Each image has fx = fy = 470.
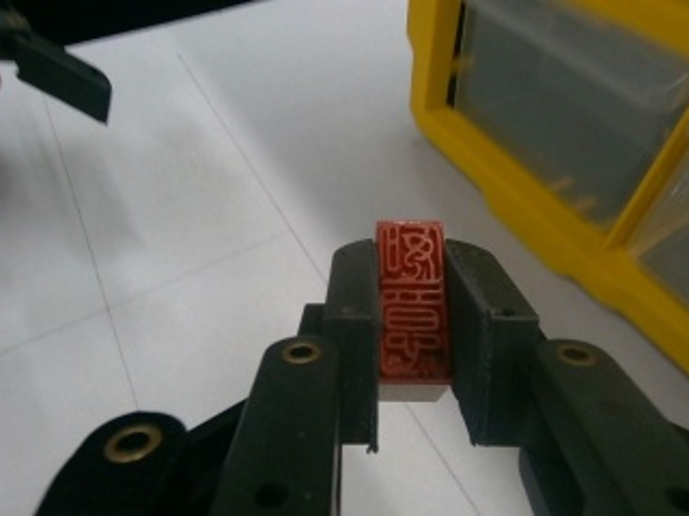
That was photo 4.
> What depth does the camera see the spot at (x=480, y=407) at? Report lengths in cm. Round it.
8
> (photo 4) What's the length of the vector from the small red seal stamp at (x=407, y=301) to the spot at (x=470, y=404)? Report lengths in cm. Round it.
2
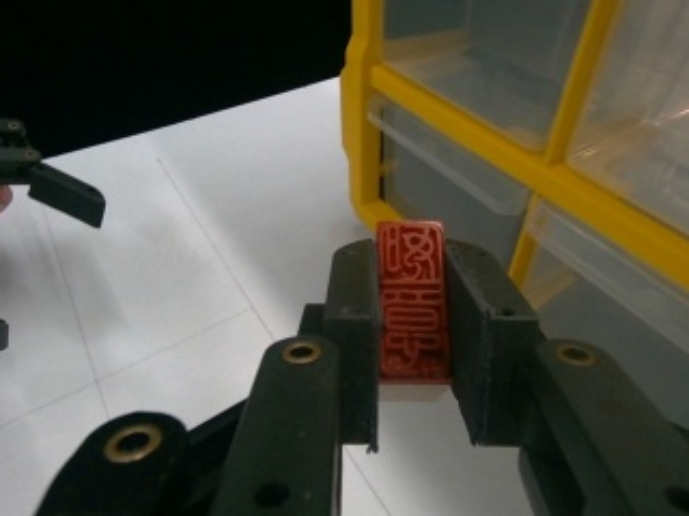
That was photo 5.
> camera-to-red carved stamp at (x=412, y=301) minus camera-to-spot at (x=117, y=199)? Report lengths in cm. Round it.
-28
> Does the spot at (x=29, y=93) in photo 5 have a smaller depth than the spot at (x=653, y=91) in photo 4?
nope
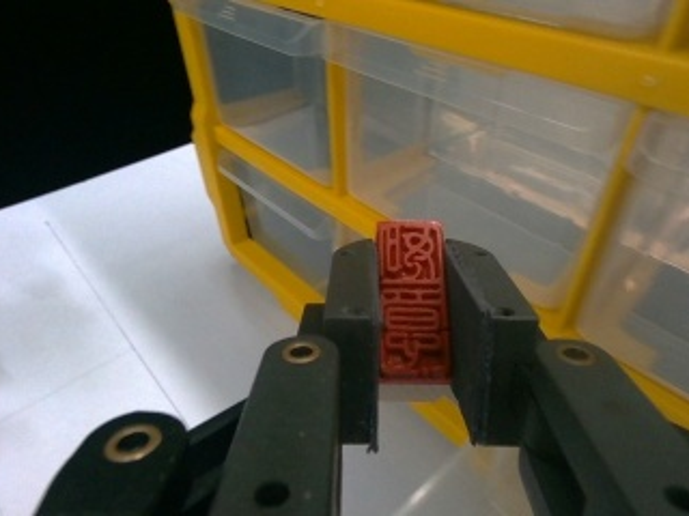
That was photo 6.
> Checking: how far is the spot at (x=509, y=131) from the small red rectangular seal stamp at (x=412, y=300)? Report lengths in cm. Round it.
9
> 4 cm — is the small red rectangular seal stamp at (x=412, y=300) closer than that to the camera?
nope
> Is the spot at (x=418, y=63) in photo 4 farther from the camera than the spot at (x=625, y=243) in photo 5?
yep
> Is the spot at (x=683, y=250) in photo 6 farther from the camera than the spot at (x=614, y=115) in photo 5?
nope
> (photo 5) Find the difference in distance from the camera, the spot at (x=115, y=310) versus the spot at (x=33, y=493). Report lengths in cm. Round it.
7
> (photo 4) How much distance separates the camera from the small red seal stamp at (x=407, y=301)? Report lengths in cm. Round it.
9
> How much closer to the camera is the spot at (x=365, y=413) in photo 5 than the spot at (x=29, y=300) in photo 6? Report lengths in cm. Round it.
29
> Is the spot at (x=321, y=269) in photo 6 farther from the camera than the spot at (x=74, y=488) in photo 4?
yep
